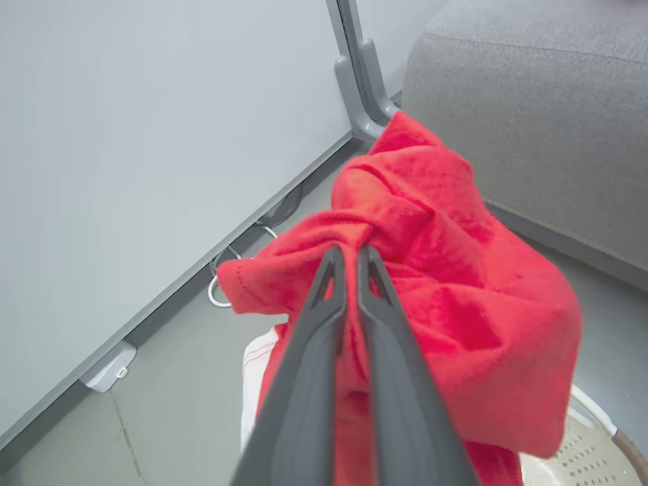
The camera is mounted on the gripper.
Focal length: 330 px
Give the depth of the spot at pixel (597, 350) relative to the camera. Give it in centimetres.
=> 40.4 centimetres
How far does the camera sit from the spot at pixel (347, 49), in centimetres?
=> 66.6 centimetres
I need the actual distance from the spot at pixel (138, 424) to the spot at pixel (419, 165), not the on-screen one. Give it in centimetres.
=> 66.4 centimetres
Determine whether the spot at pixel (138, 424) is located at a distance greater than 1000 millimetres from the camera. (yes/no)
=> no
